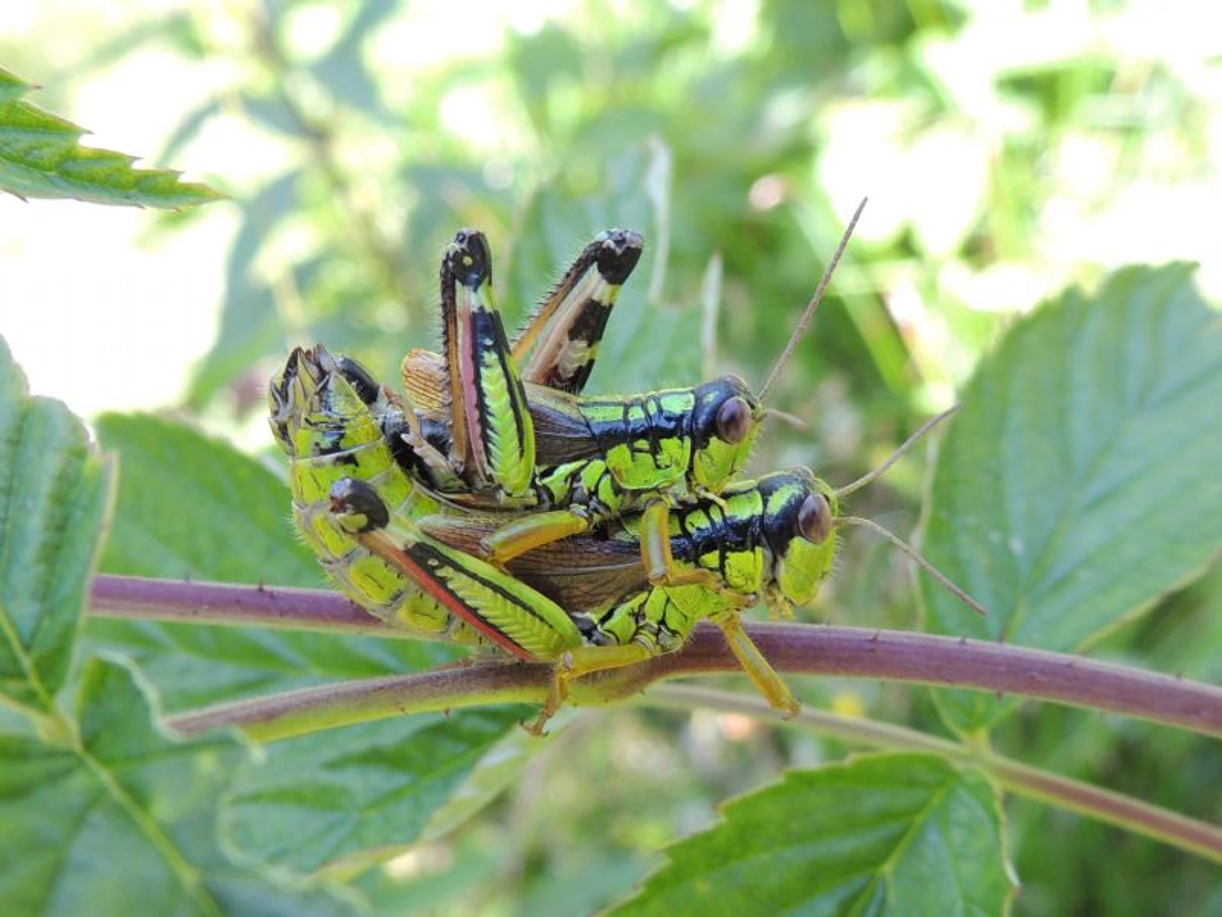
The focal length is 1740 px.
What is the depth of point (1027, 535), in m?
0.09
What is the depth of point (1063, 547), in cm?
9.0
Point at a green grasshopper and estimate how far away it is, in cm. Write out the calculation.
Location: (549, 580)
Edge pixels: (292, 488), (805, 602)
Span in the image = √((805 - 292)² + (602 - 488)²) = 526 px
Real span ≈ 2.3 cm
Depth = focal length × real span / span in the image = 1740 × 2.3 / 526 = 7.6 cm
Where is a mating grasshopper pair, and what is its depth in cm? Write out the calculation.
Location: (546, 486)
Edge pixels: (275, 408), (830, 569)
Span in the image = √((830 - 275)² + (569 - 408)²) = 578 px
Real span ≈ 2.6 cm
Depth = focal length × real span / span in the image = 1740 × 2.6 / 578 = 7.8 cm
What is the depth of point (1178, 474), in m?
0.09
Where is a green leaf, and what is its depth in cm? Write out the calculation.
Location: (229, 546)
Edge pixels: (101, 417), (312, 683)
Span in the image = √((312 - 101)² + (683 - 417)²) = 340 px
Real span ≈ 1.8 cm
Depth = focal length × real span / span in the image = 1740 × 1.8 / 340 = 9.2 cm
